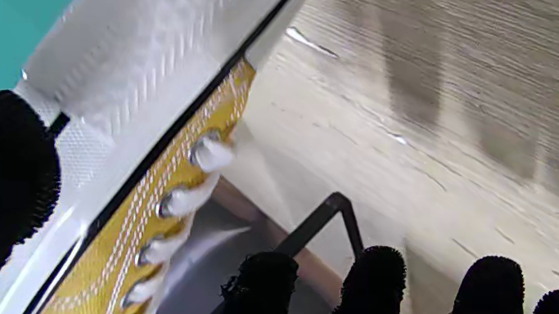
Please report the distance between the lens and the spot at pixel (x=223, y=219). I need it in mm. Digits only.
581
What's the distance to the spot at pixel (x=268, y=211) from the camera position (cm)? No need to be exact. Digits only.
57
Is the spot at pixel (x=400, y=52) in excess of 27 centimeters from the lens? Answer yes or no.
No
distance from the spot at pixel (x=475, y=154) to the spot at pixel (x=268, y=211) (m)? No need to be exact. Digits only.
0.42
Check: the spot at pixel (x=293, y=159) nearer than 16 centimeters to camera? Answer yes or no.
No
